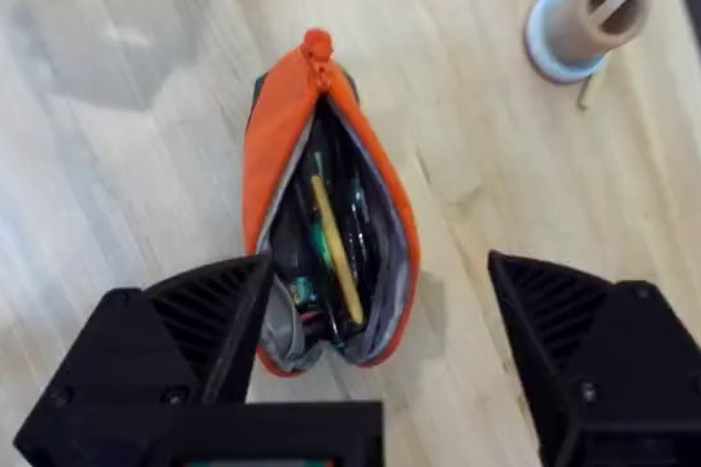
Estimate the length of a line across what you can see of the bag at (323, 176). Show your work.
Real size ≈ 22.2 cm
Endpoints: (305, 34), (346, 359)
Apparent size = √((346 − 305)² + (359 − 34)²) = 328 px
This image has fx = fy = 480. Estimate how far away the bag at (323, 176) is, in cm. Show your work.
Distance = focal length × real size ÷ apparent size = 480 × 22.2 ÷ 328 = 32.5 cm
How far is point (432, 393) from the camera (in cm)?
40.1
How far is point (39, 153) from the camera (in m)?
0.330
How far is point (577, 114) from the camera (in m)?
0.436
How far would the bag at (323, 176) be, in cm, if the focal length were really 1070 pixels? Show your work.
Distance = focal length × real size ÷ apparent size = 1070 × 22.2 ÷ 328 = 72.4 cm
